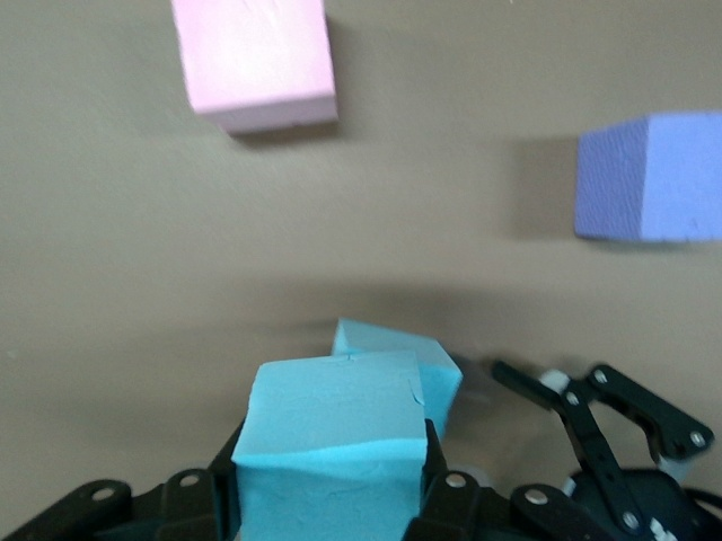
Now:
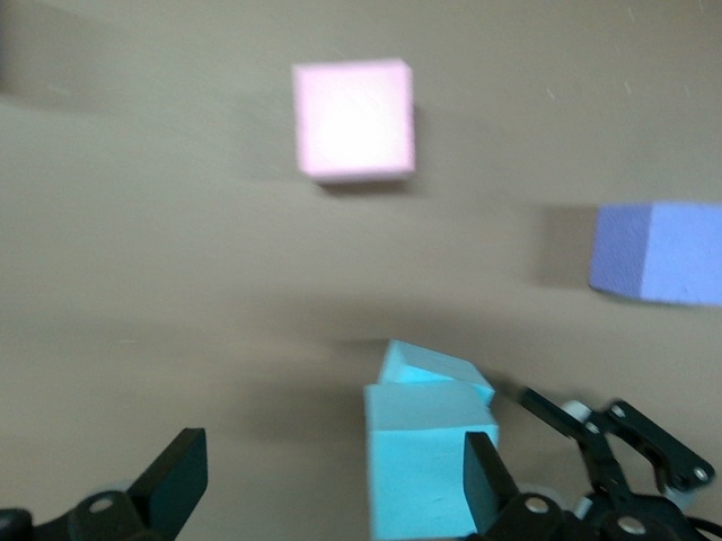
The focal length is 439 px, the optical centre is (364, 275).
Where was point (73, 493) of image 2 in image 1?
out of view
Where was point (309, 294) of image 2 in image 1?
[236, 274]
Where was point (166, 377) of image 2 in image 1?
[71, 392]
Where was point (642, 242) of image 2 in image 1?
[638, 169]
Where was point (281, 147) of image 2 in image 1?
[178, 90]
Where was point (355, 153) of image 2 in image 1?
[258, 79]
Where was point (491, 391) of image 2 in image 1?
[464, 373]
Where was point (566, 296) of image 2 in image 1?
[548, 249]
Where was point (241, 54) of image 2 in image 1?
out of view
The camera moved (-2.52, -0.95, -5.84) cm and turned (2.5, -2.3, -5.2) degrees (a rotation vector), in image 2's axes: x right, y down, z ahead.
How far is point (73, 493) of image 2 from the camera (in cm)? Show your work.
In image 1: out of view, so can't triangulate
Estimated depth ≈ 33.4 cm
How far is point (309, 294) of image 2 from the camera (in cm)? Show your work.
In image 1: (236, 274)
Lens distortion: small
Corrected for the turn = (236, 274) rotated by (-2.5, 2.3, 5.2) degrees = (255, 282)
Shift in x = 255 − 309 = -54 px
Pixels from centre = 255 − 364 = -109 px
Depth = (focal length × move right − pixels from centre × move ahead) ÷ shift = (439 × (-2.52) − (-109) × (-5.84)) ÷ (-54) = (-1106.28 − 636.56) ÷ (-54) = -1742.84 ÷ (-54) = 32.3 cm
